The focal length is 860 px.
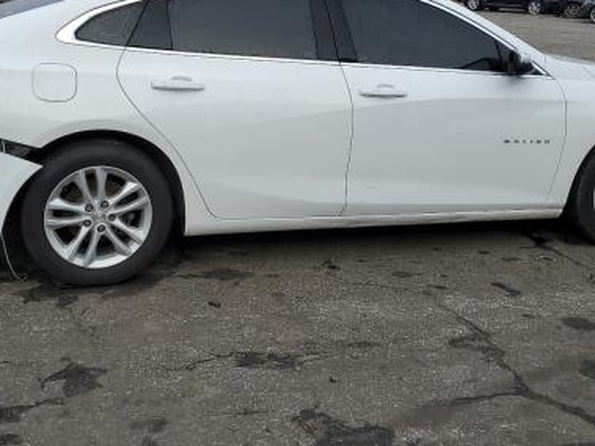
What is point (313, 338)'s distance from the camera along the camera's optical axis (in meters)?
3.89

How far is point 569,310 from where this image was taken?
4369 millimetres

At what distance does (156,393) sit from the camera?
11.0 feet

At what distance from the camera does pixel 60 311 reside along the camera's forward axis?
4.02m

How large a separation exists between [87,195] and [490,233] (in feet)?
8.57

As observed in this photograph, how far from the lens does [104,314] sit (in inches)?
158

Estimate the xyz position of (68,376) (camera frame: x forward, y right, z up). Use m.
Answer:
(3.44, -0.91, -0.61)

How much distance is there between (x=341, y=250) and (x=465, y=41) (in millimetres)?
1371

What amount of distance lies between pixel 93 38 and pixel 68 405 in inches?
71.9

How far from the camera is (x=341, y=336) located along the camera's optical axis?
12.9 ft

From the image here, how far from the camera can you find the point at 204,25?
433 cm

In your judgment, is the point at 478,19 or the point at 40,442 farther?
the point at 478,19

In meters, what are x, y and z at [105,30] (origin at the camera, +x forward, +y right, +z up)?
(4.16, -0.94, 0.95)

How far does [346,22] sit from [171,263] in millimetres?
1603

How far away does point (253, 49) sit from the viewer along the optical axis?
4.38m

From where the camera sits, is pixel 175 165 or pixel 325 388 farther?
pixel 175 165

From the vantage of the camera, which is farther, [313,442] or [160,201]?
[160,201]

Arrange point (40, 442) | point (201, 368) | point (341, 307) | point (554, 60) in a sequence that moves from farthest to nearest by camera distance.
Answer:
1. point (554, 60)
2. point (341, 307)
3. point (201, 368)
4. point (40, 442)

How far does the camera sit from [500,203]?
195 inches

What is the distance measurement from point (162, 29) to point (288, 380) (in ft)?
6.17

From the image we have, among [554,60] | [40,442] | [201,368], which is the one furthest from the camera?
[554,60]

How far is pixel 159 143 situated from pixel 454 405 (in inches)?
72.7

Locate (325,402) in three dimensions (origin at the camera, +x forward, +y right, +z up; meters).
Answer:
(3.35, 0.11, -0.68)
